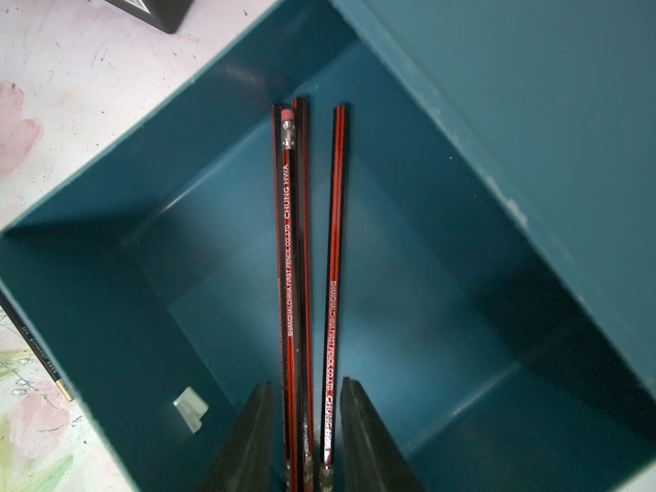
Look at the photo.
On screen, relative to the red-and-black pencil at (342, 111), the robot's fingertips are lower.
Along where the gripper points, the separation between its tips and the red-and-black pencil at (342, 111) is 3.7 inches.
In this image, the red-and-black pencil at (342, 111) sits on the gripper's right.
